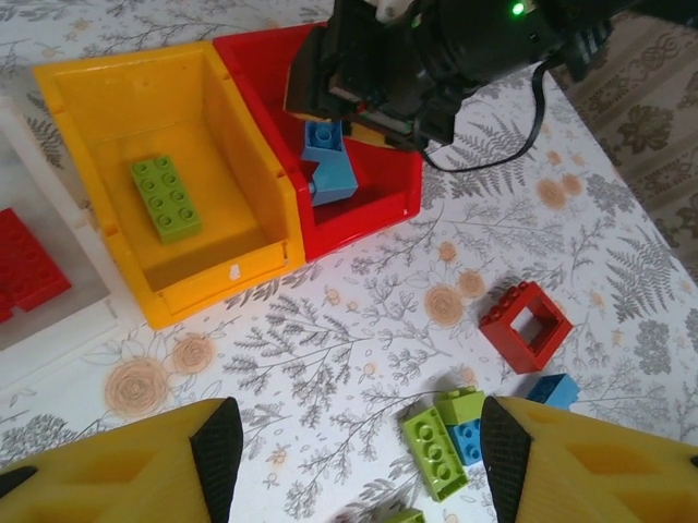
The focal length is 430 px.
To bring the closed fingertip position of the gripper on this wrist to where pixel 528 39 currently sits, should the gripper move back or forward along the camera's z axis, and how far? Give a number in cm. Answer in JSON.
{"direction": "forward", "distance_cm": 9.3}

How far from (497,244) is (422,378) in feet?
0.558

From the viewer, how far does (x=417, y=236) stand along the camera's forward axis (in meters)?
0.414

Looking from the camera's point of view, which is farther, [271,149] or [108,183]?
[108,183]

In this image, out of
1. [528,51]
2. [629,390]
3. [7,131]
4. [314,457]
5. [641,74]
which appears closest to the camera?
[528,51]

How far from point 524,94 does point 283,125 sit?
0.337 meters

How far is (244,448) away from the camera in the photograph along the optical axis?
301mm

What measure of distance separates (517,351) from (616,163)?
16.22 inches

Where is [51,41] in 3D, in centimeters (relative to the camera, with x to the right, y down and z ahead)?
(-25.8, -18.9, 36.1)

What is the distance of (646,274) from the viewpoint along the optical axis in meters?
0.505

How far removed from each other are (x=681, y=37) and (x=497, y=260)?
0.370m

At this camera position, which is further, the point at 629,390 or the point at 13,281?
the point at 629,390

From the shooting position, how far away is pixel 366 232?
1.184 feet

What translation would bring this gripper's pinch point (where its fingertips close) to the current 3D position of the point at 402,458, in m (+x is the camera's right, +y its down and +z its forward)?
(0.038, 0.121, 0.242)

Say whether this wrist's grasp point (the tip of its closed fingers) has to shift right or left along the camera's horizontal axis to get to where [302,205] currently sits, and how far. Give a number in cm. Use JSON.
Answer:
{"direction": "left", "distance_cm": 3.8}

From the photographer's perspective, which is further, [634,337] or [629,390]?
[634,337]

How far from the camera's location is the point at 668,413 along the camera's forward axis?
0.440m

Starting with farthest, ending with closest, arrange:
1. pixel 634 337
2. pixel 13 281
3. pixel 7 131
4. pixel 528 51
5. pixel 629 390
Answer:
pixel 634 337, pixel 629 390, pixel 13 281, pixel 7 131, pixel 528 51

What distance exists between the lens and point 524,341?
375mm

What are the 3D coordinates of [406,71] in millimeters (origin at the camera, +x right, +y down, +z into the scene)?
(30, -106, 235)

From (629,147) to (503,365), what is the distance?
0.417 meters

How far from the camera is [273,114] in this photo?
1.318 feet

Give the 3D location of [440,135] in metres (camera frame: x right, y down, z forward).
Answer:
(0.059, -0.086, 0.286)

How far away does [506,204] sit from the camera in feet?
1.539

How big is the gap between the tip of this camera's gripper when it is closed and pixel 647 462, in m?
0.053

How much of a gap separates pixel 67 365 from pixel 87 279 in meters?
0.061

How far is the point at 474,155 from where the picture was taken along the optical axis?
480mm
